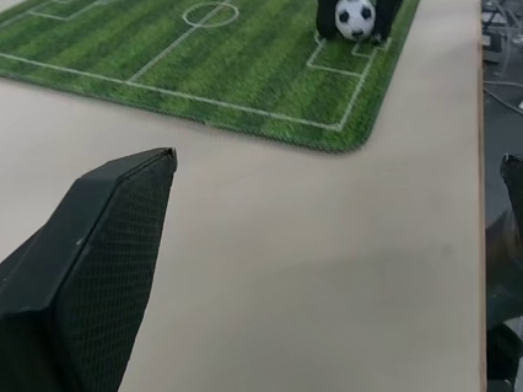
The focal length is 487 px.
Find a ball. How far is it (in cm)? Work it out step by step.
Pixel: (355, 17)
Edges: (334, 17), (374, 17)
Size in pixels = 374 - 334 = 40 px
Physical size ≈ 2.2 cm
Distance from the camera = focal length * physical size / size in pixels = 487 * 2.2 / 40 = 26.8 cm
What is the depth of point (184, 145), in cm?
19.5
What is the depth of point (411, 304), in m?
0.14
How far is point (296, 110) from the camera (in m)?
0.21
